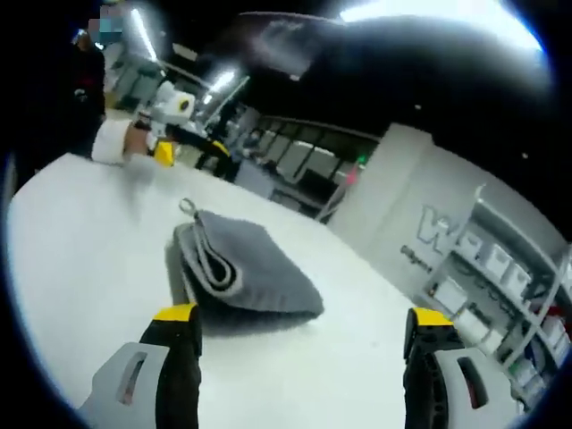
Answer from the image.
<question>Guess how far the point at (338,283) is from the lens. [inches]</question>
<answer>18 inches</answer>
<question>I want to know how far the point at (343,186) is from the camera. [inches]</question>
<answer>105 inches</answer>
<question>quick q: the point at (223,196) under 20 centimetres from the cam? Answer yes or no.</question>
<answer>no</answer>
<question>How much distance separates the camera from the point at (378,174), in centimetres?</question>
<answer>245 centimetres</answer>
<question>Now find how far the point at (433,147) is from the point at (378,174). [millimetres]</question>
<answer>1017 millimetres</answer>
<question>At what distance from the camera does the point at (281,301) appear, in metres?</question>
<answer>0.18 metres</answer>
